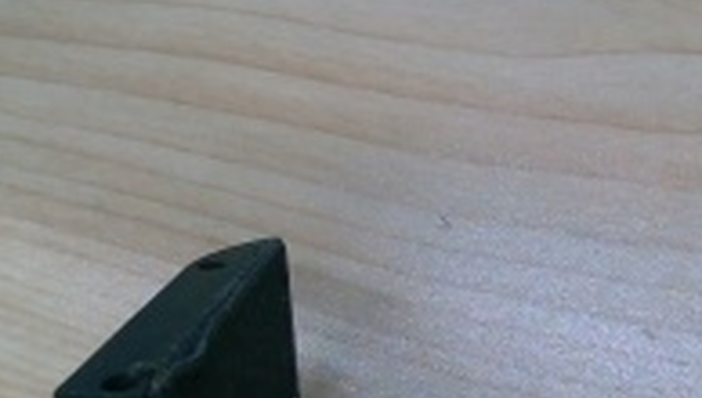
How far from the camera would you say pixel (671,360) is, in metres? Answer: I'd say 0.099 m.
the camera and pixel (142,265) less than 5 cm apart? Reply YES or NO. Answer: NO.
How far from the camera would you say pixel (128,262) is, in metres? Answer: It's roughly 0.122 m from the lens.
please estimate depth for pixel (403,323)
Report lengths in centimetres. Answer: It's 10.9 cm away.
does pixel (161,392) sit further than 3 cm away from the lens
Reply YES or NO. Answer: YES.
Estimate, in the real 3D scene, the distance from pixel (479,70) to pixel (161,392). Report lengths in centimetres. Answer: I get 8.6 cm.
